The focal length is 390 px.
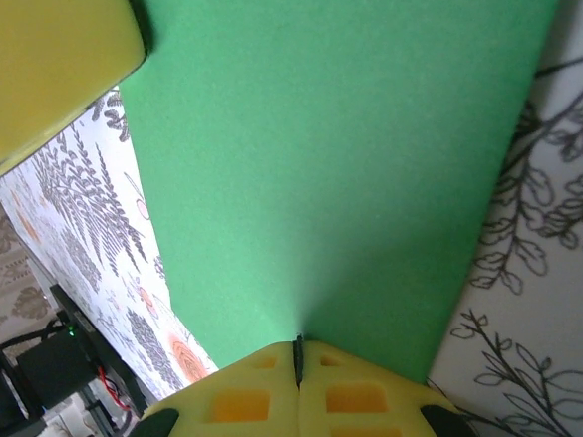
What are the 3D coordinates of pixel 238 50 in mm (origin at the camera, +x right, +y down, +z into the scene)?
(-9, -28, 65)

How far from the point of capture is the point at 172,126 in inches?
3.66

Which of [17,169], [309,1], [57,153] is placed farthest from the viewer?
[17,169]

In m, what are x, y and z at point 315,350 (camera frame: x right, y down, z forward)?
(0.005, 0.028, 0.083)

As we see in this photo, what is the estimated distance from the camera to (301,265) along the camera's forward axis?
0.263ft

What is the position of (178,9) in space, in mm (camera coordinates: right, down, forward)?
(-21, -39, 71)

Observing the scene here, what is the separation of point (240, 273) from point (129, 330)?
19.2 cm

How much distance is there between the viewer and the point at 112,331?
31.5cm

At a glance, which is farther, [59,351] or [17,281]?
[17,281]

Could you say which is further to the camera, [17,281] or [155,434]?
[17,281]

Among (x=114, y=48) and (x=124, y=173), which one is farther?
(x=124, y=173)

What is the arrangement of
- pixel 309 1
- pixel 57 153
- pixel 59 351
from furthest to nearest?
pixel 59 351 > pixel 57 153 > pixel 309 1

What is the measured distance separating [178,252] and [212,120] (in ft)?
0.20

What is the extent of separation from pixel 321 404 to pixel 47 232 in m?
0.35

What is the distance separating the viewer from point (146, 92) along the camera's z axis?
94mm

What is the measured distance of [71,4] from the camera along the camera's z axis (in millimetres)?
69

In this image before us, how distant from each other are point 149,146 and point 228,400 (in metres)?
0.07

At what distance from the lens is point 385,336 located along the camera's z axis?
71 millimetres

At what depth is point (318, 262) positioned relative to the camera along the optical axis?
0.08m

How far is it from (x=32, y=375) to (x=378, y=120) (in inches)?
16.89

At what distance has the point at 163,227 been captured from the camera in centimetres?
12.6

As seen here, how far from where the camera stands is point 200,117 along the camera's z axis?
8.3 centimetres

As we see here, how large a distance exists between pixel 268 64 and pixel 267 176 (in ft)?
0.07
